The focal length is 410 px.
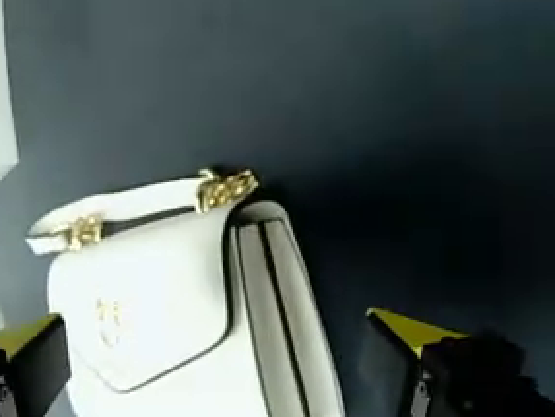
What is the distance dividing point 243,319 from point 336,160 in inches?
3.20

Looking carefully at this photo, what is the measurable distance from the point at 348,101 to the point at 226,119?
73mm

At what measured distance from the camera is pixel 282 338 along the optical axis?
18.1 cm

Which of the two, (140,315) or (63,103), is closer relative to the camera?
(140,315)

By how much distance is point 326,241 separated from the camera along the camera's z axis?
19.5 cm

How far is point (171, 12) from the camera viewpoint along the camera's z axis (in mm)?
232

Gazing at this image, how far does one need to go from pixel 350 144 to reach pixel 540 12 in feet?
0.336

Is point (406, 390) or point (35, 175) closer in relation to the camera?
point (406, 390)

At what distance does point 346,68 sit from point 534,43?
85 millimetres

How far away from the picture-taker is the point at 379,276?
0.182 m

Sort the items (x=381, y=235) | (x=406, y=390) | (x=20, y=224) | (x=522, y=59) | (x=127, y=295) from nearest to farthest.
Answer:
(x=406, y=390)
(x=522, y=59)
(x=381, y=235)
(x=127, y=295)
(x=20, y=224)

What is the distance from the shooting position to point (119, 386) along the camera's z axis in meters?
0.211

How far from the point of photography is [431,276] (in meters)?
0.168

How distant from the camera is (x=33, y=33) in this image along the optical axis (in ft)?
1.166

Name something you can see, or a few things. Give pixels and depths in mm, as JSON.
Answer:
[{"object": "bag", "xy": [193, 326], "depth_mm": 175}]

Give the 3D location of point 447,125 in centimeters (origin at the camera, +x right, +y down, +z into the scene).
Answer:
(6.9, -3.2, 15.4)

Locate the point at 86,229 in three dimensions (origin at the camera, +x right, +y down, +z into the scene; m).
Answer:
(-0.140, 0.018, 0.281)

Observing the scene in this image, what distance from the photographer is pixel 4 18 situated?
1.347ft
